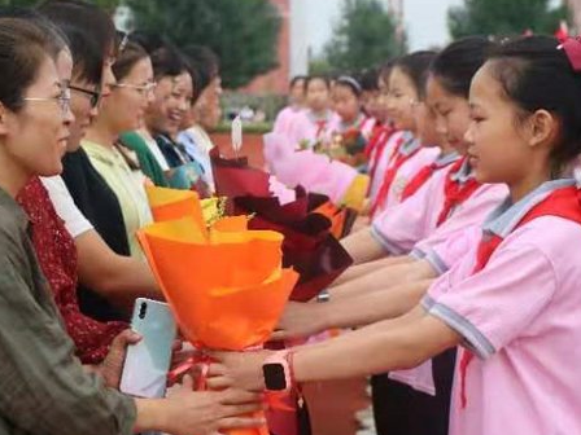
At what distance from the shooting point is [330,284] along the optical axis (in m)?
3.25

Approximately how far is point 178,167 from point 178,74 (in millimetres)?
592

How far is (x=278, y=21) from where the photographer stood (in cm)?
4981

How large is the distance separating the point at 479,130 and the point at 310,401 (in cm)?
510

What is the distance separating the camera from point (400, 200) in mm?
4859

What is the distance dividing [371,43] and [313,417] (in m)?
59.1

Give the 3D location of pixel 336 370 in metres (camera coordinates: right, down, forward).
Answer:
(0.09, 0.29, 2.68)

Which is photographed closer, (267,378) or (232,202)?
(267,378)

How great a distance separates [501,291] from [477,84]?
473 millimetres

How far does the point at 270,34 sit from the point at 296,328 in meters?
43.4

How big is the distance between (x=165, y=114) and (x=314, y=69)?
60.2 meters

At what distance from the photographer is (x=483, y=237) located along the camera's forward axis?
9.27 ft

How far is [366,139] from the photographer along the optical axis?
10.4m

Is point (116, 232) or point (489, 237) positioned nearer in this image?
point (489, 237)

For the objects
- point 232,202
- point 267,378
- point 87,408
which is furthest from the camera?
point 232,202

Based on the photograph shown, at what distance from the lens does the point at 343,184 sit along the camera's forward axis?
5.90 metres

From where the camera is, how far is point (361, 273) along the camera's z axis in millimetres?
3665

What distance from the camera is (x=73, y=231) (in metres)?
3.19

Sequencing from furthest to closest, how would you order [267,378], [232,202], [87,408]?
1. [232,202]
2. [267,378]
3. [87,408]

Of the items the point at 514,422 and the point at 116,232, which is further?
the point at 116,232

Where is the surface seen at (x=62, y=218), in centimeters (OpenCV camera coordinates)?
(-52, 0, 317)

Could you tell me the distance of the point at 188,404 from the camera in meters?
2.59

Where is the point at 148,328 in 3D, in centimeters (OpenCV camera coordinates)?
(-28, 22, 271)
